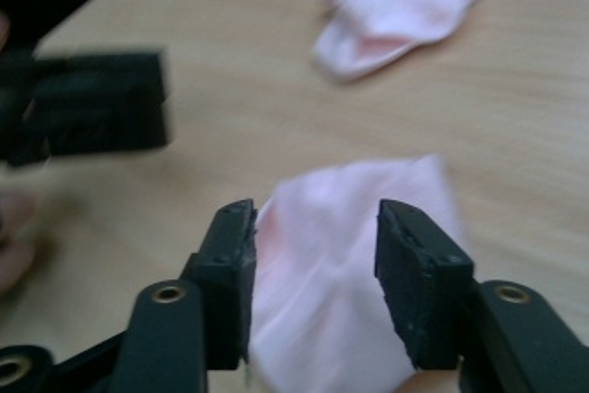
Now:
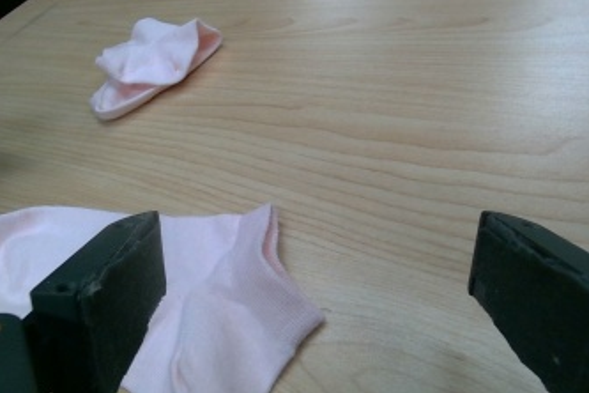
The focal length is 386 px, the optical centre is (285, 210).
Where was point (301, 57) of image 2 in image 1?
out of view
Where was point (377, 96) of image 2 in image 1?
out of view
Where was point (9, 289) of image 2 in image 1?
[290, 292]
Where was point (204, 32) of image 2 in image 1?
out of view
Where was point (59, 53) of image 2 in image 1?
out of view
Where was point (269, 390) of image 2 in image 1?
out of view
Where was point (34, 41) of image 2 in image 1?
out of view
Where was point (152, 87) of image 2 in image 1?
[407, 43]
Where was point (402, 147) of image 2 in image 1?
out of view
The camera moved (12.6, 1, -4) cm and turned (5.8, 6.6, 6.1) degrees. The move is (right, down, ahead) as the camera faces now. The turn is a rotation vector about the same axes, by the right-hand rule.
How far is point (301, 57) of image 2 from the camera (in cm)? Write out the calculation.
In image 1: out of view, so can't triangulate
Depth by eye ~ 25.9 cm
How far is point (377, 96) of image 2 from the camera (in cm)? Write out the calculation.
In image 1: out of view, so can't triangulate
Depth by eye ~ 21.6 cm
